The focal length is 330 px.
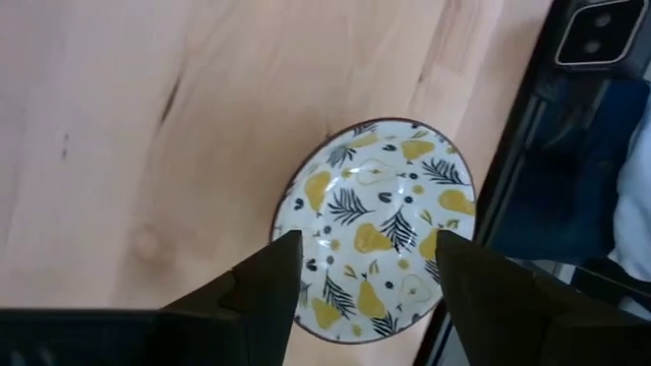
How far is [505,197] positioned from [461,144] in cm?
6.7

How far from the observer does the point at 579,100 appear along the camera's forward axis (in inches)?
9.44

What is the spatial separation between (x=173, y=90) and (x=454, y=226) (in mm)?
171

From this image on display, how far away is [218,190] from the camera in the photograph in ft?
0.612

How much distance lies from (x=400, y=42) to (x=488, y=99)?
0.303 feet

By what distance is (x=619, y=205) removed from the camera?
0.593m

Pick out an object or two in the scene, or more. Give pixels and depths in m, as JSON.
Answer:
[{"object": "patterned bowl", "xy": [376, 229], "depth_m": 0.210}]

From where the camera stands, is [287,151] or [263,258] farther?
[287,151]

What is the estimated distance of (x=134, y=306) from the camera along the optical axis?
0.183m

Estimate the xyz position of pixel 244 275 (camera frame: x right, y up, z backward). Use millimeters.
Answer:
(-18, -19, -71)

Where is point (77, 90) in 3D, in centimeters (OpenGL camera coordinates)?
(-11.6, 4.4, -15.0)

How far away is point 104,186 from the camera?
0.535 feet

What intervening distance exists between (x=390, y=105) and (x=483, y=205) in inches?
4.94

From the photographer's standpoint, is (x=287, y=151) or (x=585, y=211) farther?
(x=585, y=211)

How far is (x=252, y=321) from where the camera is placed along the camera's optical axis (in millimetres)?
58

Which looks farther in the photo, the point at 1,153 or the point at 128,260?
the point at 128,260

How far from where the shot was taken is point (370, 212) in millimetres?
207

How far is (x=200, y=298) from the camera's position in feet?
0.197
